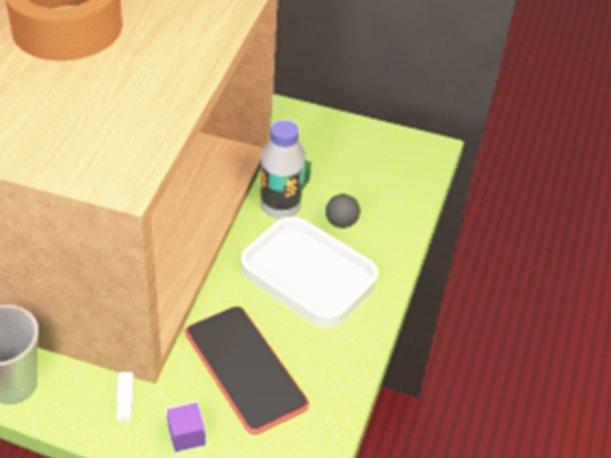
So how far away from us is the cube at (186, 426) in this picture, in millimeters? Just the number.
898
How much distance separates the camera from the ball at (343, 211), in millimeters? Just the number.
1092
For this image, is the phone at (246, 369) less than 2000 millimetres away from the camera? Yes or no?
yes
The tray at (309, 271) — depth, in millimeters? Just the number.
1070
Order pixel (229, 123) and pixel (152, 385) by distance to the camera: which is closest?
pixel (152, 385)
